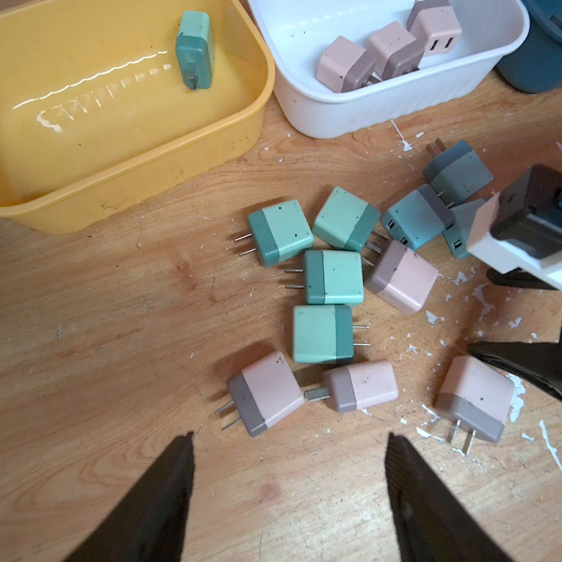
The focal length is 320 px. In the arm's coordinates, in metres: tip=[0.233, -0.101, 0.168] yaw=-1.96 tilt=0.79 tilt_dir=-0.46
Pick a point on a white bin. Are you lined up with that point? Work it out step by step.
White bin: at (301, 26)
Spot straight below the gripper: (272, 411)
Offset right in the image ≈ 0.028 m
Offset up in the image ≈ 0.364 m
Image right, in the arm's axes = (cos(yaw), sin(yaw)) = (cos(-1.96), sin(-1.96)) = (-0.379, -0.925)
Image up, in the arm's axes = (-sin(yaw), cos(yaw)) = (0.925, -0.379)
Move = offset right · image right + offset up · image up = 0.028 · (-0.379, -0.925) + 0.364 · (0.925, -0.379) = (0.326, -0.164) m
Goal = tip + move = (0.233, -0.101) + (0.326, -0.164) = (0.559, -0.265) m
Distance to move = √(0.326² + (-0.164)²) = 0.365 m
Lined up (within 0.02 m)? 0.365 ≥ 0.02, so no
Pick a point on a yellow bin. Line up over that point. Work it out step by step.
Yellow bin: at (67, 125)
Spot straight below the gripper: (272, 411)
Offset right in the image ≈ -0.193 m
Offset up in the image ≈ 0.230 m
Image right, in the arm's axes = (cos(yaw), sin(yaw)) = (cos(-1.96), sin(-1.96)) = (-0.379, -0.925)
Image up, in the arm's axes = (-sin(yaw), cos(yaw)) = (0.925, -0.379)
Move = offset right · image right + offset up · image up = -0.193 · (-0.379, -0.925) + 0.230 · (0.925, -0.379) = (0.286, 0.091) m
Goal = tip + move = (0.233, -0.101) + (0.286, 0.091) = (0.519, -0.010) m
Distance to move = √(0.286² + 0.091²) = 0.300 m
Lined up to begin with (within 0.02 m)? 0.300 ≥ 0.02, so no
